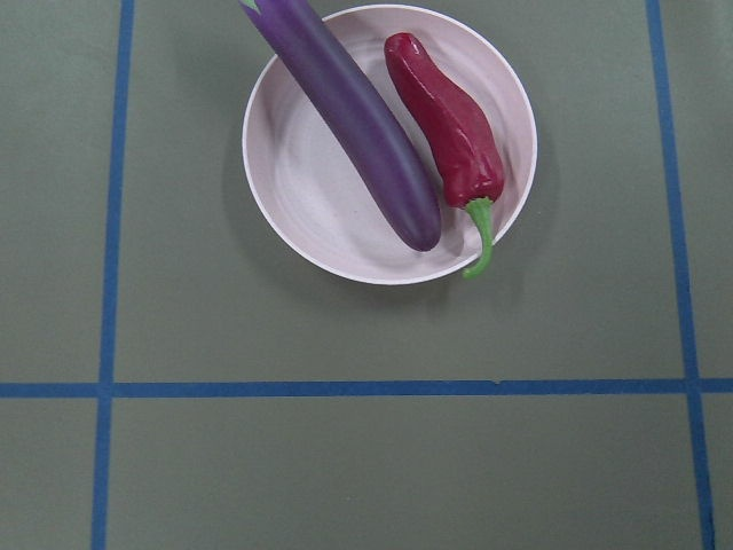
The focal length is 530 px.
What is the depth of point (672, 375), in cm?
36.3
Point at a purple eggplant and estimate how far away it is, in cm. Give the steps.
Pixel: (337, 86)
Opposite edges: (330, 128), (379, 94)
Span in the image = √((379 - 330)² + (128 - 94)²) = 60 px
Physical span ≈ 3.8 cm
Distance = focal length × physical span / span in the image = 530 × 3.8 / 60 = 33.6 cm
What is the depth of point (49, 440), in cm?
36.1
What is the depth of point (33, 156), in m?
0.389
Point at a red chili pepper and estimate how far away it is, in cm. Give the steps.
Pixel: (451, 119)
Opposite edges: (417, 39), (492, 241)
Span in the image = √((492 - 417)² + (241 - 39)²) = 215 px
Physical span ≈ 15.2 cm
Distance = focal length × physical span / span in the image = 530 × 15.2 / 215 = 37.5 cm
